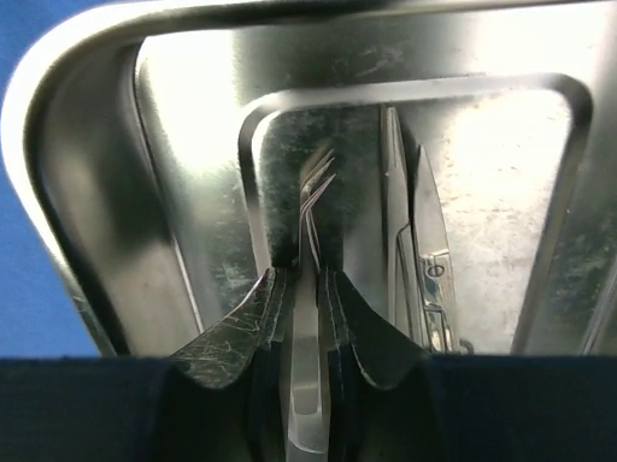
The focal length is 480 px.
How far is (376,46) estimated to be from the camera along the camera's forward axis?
0.359 ft

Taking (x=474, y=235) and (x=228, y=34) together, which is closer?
(x=228, y=34)

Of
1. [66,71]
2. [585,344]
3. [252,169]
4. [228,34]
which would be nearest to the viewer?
[66,71]

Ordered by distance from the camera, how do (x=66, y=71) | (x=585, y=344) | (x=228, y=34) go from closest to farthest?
(x=66, y=71)
(x=228, y=34)
(x=585, y=344)

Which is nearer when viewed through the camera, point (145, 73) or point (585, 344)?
point (145, 73)

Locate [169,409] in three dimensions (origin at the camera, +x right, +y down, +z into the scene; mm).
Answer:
(-10, 13, 34)

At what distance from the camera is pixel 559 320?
17.0cm

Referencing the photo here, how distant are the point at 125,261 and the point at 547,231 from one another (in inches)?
4.77

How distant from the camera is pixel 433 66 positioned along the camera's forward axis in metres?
0.113

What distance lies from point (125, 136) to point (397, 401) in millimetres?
97

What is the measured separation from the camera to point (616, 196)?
0.139 meters

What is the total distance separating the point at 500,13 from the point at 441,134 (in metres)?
0.031

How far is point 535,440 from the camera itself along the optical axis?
2.9cm

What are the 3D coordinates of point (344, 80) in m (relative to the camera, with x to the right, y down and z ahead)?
(0.009, -0.037, 0.114)

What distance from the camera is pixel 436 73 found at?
0.114 m

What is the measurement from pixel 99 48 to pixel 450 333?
0.460ft

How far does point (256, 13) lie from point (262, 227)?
0.265 ft

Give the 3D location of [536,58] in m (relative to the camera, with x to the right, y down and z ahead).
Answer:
(0.055, -0.042, 0.113)

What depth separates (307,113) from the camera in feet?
0.389

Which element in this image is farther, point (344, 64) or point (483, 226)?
point (483, 226)

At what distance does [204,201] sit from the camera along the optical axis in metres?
0.134

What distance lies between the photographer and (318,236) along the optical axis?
0.142m

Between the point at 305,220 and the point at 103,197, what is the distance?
5.8 centimetres
